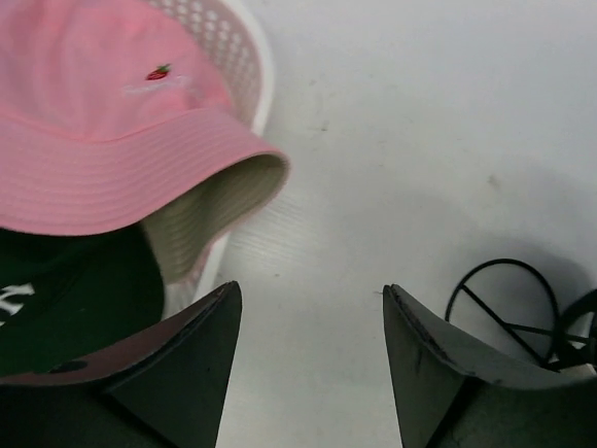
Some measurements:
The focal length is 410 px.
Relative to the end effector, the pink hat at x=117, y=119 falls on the left.
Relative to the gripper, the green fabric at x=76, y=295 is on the left.
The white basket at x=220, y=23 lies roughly 23.5 cm from the fingertips.
